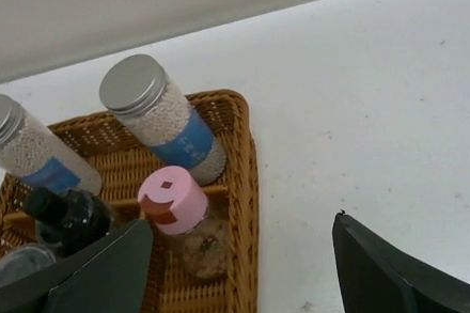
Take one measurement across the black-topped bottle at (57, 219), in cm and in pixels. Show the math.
Physical span ≈ 5.7 cm
Edge pixels: (35, 231), (99, 199)
Span in the image = √((99 − 35)² + (231 − 199)²) = 72 px
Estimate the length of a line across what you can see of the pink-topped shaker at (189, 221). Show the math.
Physical span ≈ 4.8 cm
Edge pixels: (166, 238), (214, 205)
Span in the image = √((214 − 166)² + (238 − 205)²) = 58 px
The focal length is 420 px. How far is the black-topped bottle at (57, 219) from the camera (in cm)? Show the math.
Distance = focal length × physical span ÷ span in the image = 420 × 5.7 ÷ 72 = 33.2 cm
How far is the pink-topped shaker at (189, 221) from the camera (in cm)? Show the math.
Distance = focal length × physical span ÷ span in the image = 420 × 4.8 ÷ 58 = 34.8 cm
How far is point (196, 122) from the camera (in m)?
0.40
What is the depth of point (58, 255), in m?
0.34
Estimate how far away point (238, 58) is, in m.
0.57
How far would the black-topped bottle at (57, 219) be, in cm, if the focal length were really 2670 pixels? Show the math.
Distance = focal length × physical span ÷ span in the image = 2670 × 5.7 ÷ 72 = 211.4 cm
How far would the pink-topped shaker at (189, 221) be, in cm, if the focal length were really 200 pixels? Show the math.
Distance = focal length × physical span ÷ span in the image = 200 × 4.8 ÷ 58 = 16.6 cm
